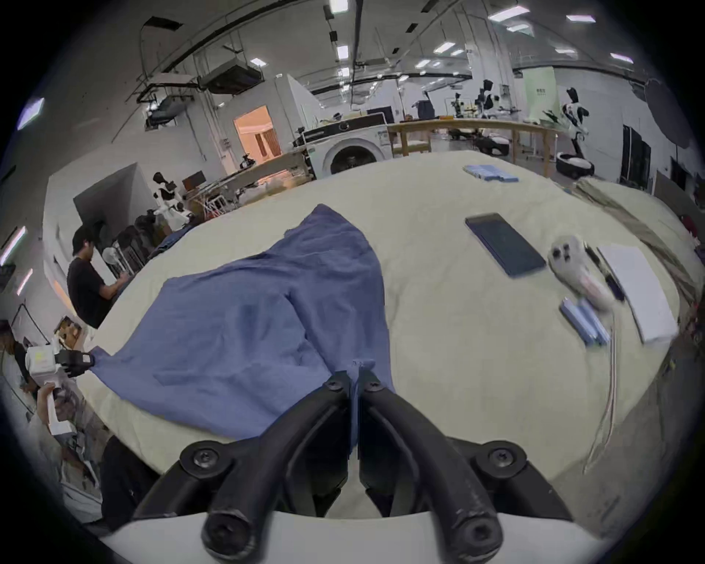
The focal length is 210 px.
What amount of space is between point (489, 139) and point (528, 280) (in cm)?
441.0

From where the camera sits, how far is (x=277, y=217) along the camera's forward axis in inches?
25.45

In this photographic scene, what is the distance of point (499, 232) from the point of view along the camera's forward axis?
306mm

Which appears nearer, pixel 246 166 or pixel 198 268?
pixel 198 268

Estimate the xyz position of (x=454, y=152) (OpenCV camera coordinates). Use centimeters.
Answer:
(51.7, -65.4, 84.4)

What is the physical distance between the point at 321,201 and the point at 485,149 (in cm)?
417.4

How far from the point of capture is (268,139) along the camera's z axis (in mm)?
5050

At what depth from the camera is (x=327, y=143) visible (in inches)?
49.52

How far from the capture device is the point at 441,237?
34.0 cm

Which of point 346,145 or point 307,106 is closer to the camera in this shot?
point 346,145

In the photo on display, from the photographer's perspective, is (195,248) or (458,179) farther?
(195,248)

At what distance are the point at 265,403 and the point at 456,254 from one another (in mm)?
319

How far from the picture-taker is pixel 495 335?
18.8cm

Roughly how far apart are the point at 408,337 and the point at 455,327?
0.055m

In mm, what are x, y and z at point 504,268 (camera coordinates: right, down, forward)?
(218, -19, 249)

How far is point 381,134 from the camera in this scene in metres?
1.229

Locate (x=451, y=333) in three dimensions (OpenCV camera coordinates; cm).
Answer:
(10.9, 5.6, 21.0)

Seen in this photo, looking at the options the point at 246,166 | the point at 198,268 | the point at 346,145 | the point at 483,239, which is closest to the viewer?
the point at 483,239

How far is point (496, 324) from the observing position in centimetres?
19.6

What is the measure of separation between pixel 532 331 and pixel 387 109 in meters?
8.198

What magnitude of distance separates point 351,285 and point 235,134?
7131 millimetres

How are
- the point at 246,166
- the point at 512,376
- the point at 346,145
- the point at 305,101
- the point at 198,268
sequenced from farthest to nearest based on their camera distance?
the point at 305,101, the point at 246,166, the point at 346,145, the point at 198,268, the point at 512,376

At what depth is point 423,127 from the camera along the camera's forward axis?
1195mm
